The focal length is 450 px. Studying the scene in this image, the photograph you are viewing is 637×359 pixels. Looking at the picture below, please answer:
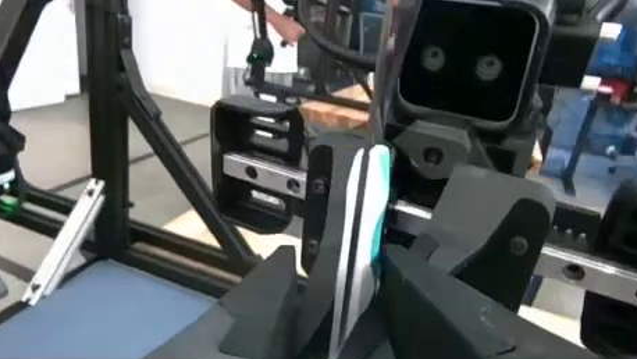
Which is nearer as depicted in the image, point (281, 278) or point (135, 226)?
point (281, 278)

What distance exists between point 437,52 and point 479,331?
0.11 metres

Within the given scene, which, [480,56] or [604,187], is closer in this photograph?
[480,56]

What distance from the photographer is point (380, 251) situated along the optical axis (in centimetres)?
11.2

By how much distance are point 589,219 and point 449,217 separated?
50 millimetres

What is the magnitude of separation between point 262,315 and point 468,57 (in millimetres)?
120

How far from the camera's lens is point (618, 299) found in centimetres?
13.9

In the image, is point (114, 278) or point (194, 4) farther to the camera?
point (194, 4)

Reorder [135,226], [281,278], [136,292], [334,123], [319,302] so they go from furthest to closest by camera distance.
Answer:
1. [334,123]
2. [135,226]
3. [136,292]
4. [319,302]
5. [281,278]

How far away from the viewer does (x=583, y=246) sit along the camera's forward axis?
0.15 m

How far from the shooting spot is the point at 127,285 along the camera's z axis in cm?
53.0

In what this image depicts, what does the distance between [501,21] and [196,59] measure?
12.383 ft

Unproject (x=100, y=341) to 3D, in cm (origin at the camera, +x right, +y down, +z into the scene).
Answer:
(-21.9, 16.3, 44.0)

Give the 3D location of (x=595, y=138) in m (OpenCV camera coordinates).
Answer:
(2.158, -0.318, 3.576)

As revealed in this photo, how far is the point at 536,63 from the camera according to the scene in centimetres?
14.6

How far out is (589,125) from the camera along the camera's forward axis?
354.5 centimetres

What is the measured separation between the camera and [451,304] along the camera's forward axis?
7.6 centimetres

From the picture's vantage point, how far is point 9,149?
2.107 feet

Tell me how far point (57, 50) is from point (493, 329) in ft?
14.03

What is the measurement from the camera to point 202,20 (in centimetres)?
355.3

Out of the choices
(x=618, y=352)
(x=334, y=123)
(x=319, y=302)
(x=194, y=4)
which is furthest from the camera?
(x=194, y=4)

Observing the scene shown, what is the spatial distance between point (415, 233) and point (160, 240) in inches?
19.67

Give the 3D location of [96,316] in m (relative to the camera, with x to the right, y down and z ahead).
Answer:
(-0.239, 0.147, 0.473)
